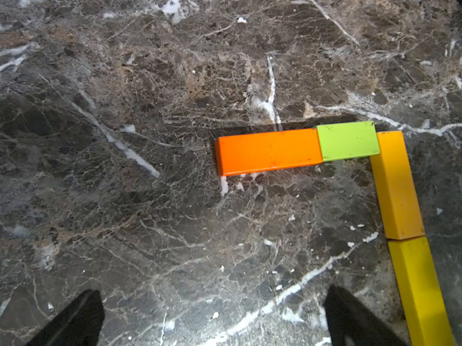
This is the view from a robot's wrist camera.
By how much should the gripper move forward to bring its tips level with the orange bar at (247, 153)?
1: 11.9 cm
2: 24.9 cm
1
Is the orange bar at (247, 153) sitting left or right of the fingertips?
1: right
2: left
1
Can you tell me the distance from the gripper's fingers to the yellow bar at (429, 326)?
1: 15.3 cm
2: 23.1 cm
2
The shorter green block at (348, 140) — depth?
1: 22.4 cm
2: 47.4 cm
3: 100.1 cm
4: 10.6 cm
1
